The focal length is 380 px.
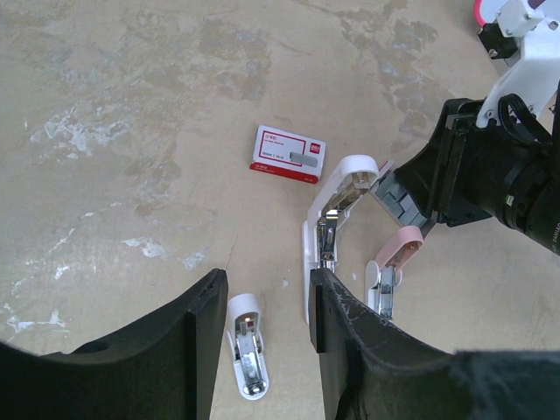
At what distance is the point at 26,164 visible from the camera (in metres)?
0.32

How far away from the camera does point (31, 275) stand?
30.8cm

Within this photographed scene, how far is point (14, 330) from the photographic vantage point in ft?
0.98

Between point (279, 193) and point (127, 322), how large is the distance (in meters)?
0.18

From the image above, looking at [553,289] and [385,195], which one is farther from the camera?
[553,289]

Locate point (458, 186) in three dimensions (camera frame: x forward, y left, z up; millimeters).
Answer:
(280, -135, 18)

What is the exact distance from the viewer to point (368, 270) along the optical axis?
0.37 metres

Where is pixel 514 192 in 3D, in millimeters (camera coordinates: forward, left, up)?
(240, -154, 12)

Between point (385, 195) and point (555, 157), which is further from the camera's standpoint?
point (385, 195)

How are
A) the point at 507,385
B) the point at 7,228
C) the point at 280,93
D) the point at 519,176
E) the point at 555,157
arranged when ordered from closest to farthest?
the point at 507,385, the point at 555,157, the point at 519,176, the point at 7,228, the point at 280,93

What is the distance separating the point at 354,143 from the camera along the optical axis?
39.6cm

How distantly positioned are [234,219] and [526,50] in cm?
25.8

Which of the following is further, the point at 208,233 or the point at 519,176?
the point at 208,233

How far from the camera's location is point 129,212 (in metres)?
0.33

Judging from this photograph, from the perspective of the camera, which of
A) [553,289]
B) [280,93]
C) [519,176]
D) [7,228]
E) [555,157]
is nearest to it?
[555,157]

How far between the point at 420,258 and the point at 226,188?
216 mm

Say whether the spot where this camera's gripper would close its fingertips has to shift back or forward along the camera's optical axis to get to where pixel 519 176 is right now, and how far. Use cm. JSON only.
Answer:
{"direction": "forward", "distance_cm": 9.1}

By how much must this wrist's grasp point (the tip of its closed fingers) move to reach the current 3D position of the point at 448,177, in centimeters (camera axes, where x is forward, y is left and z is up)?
(13.3, -13.1, 5.1)

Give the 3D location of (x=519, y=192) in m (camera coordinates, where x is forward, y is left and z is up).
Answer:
(0.237, -0.155, 0.011)

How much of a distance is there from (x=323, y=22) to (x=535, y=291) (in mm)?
392

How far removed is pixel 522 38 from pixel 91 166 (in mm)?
341

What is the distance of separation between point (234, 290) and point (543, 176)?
0.26 m

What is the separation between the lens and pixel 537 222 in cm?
22.7

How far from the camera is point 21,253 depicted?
30.8 centimetres

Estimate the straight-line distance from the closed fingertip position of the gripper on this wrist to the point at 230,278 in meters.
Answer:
0.20

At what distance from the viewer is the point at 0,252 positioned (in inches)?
12.02

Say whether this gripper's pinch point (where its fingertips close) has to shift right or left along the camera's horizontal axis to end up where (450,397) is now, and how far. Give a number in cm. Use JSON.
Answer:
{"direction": "right", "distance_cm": 1.9}
